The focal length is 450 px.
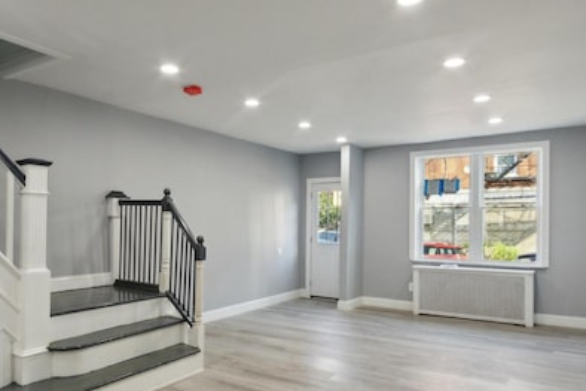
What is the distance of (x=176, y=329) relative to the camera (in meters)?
4.09

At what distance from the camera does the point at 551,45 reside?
337cm

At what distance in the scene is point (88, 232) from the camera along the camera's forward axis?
4.40m

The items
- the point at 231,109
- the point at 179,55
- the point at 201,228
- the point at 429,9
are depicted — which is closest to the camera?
the point at 429,9

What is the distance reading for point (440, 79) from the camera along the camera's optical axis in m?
4.08

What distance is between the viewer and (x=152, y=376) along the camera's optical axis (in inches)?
137

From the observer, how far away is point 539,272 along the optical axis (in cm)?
630

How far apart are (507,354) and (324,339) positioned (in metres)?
1.91

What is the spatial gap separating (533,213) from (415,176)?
66.2 inches

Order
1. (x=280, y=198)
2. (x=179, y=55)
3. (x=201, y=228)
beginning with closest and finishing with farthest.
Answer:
(x=179, y=55), (x=201, y=228), (x=280, y=198)

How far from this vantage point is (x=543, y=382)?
13.0 ft

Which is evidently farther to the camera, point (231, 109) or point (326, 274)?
point (326, 274)

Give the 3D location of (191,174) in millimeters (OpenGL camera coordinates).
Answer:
(-1330, 263, -5788)

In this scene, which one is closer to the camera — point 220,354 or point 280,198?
point 220,354

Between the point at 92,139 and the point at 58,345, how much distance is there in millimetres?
2236

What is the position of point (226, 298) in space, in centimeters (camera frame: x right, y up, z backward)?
(-95, -145, -628)

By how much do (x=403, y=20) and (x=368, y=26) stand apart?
22 centimetres

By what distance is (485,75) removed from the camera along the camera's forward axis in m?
3.97

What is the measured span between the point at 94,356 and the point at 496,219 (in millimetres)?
5665

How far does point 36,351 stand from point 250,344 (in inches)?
94.5

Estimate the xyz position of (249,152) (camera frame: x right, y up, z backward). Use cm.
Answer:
(-69, 65, -690)

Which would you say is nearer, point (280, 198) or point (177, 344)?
point (177, 344)

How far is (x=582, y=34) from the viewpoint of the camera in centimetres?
320
